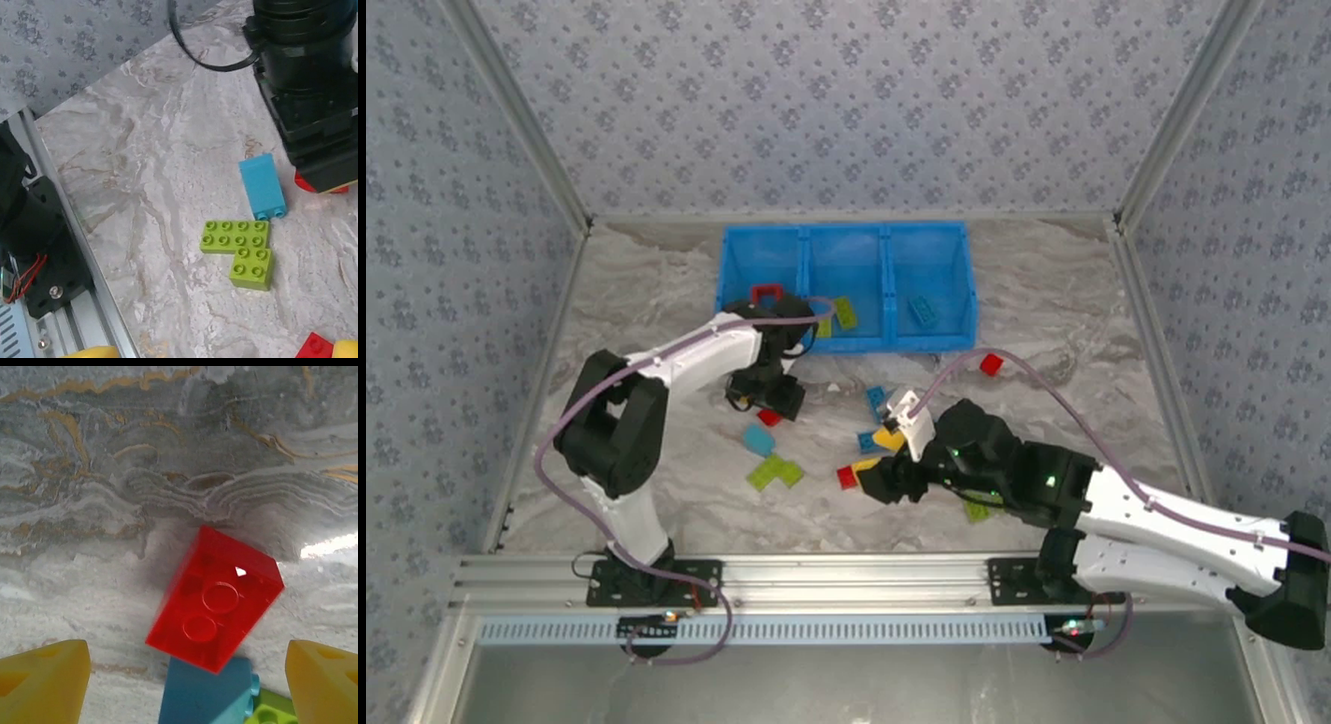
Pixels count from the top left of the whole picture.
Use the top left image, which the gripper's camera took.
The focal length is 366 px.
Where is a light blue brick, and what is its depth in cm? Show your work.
Pixel: (262, 186)
Edge pixels: (254, 157), (272, 218)
Size in the image = sqrt((272 - 254)**2 + (218 - 157)**2) = 64 px
Physical size ~ 5.9 cm
Distance from the camera = focal length * physical size / size in the image = 366 * 5.9 / 64 = 33.7 cm
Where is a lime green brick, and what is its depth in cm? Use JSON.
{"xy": [241, 252], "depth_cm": 32.1}
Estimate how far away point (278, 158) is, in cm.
39.1
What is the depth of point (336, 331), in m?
0.280
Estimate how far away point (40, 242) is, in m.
0.393
